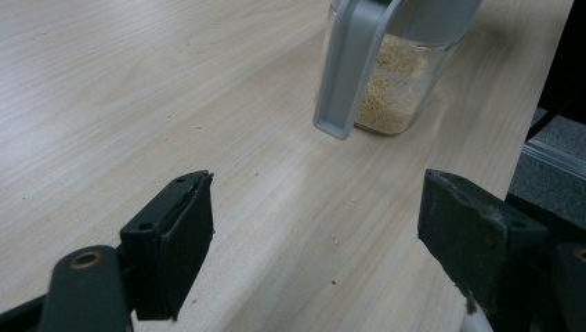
Operator: Is pixel (196, 35) nearer to the camera than pixel (237, 269), or the other way round?
Robot: Pixel (237, 269).
Operator: In this picture, how far from the camera is pixel (402, 38)?
Robot: ~14.5 cm.
Operator: Is distance camera to pixel (460, 14) smaller than 5.8 cm? (Y/N)
Robot: N.
Operator: Pixel (72, 39) or pixel (524, 316), which one's closer?
Robot: Pixel (524, 316).
Operator: From where this photo was taken, how far away is pixel (154, 314)?
Robot: ~6.8 cm.
